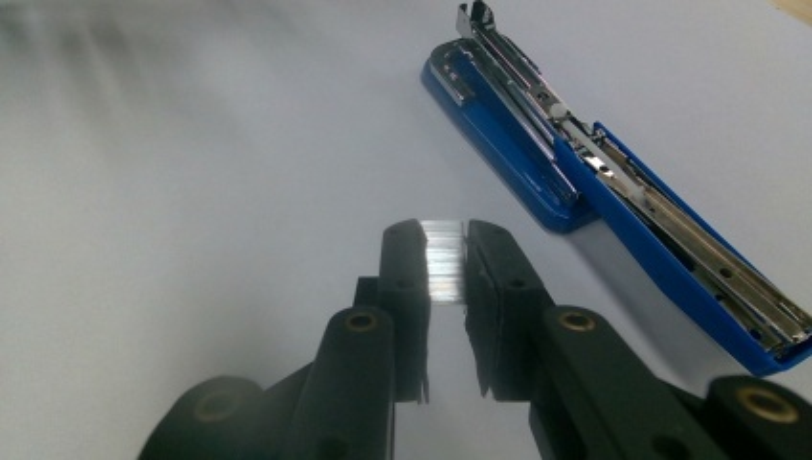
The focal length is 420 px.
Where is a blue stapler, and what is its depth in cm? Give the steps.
Position in the image: (577, 177)
Edge pixels: (440, 44), (780, 370)
Apparent size = sqrt((780 - 440)^2 + (370 - 44)^2) = 471 px
Physical size: about 21.2 cm
Depth = focal length * physical size / apparent size = 420 * 21.2 / 471 = 18.9 cm
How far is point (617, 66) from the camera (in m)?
0.26
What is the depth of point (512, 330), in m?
0.07
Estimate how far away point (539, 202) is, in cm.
19.4
